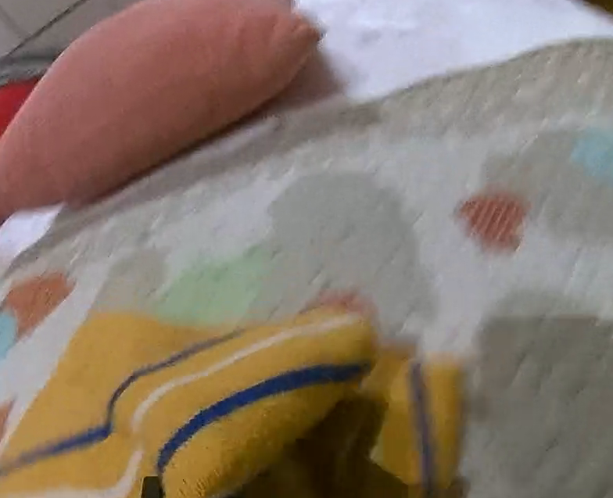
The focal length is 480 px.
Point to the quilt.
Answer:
(575, 334)

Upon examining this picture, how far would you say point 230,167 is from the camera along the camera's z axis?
1.357 ft

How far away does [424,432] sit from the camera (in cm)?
16.9

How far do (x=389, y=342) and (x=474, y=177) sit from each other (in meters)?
0.129

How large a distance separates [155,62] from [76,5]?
178.6 centimetres

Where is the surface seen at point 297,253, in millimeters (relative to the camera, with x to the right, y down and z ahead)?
(-6, 3, 299)

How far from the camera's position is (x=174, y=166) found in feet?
1.550

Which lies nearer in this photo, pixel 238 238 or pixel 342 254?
pixel 342 254

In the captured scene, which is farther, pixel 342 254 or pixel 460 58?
pixel 460 58

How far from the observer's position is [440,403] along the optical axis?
175 mm

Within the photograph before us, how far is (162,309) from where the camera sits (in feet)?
1.047

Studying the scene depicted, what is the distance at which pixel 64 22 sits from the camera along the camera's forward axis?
1.766 meters

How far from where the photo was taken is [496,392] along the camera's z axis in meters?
0.188

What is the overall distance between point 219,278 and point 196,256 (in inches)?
1.55

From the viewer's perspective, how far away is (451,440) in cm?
17.0

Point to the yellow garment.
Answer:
[246,397]

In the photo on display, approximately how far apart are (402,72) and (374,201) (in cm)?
20.8

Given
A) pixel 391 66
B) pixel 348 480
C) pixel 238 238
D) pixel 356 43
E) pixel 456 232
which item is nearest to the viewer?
pixel 348 480

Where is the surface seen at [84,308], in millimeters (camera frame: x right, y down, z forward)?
(-181, 45, 362)
